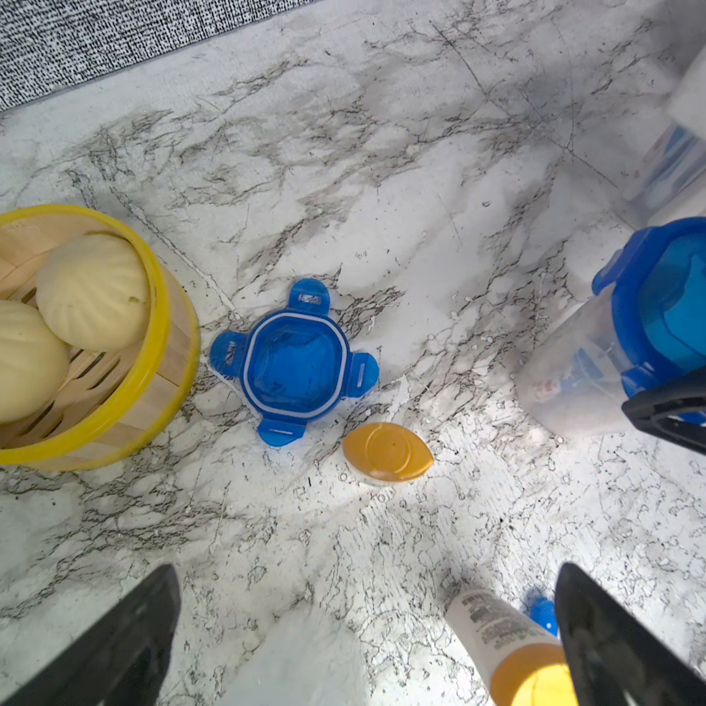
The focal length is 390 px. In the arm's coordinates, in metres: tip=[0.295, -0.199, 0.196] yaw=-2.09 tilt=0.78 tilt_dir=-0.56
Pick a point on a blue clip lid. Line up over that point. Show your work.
Blue clip lid: pixel (295, 369)
Where the gripper would land: (346, 527)
Gap right in the picture ~ -0.038 m
Gap up in the picture ~ 0.104 m
Picture right, in the arm's axes = (cos(yaw), sin(yaw)) = (cos(-2.09), sin(-2.09)) = (-0.496, -0.868)
Picture up, in the arm's axes = (-sin(yaw), cos(yaw)) = (0.868, -0.496)
Move = gap right * picture right + gap up * picture up = -0.038 * (-0.496, -0.868) + 0.104 * (0.868, -0.496) = (0.109, -0.019) m
New position = tip + move = (0.295, -0.199) + (0.109, -0.019) = (0.404, -0.218) m
Length of the move = sqrt(0.109**2 + (-0.019)**2) = 0.111 m
Lined up to begin with (within 0.02 m)? 0.111 >= 0.02, so no
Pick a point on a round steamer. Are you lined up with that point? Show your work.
Round steamer: pixel (119, 398)
Where the gripper would land: (346, 527)
Gap right in the picture ~ -0.135 m
Gap up in the picture ~ 0.070 m
Picture right, in the arm's axes = (cos(yaw), sin(yaw)) = (cos(-2.09), sin(-2.09)) = (-0.496, -0.868)
Picture up, in the arm's axes = (-sin(yaw), cos(yaw)) = (0.868, -0.496)
Move = gap right * picture right + gap up * picture up = -0.135 * (-0.496, -0.868) + 0.070 * (0.868, -0.496) = (0.128, 0.082) m
New position = tip + move = (0.295, -0.199) + (0.128, 0.082) = (0.423, -0.117) m
Length of the move = sqrt(0.128**2 + 0.082**2) = 0.152 m
Lined up (within 0.02 m)? 0.152 >= 0.02, so no
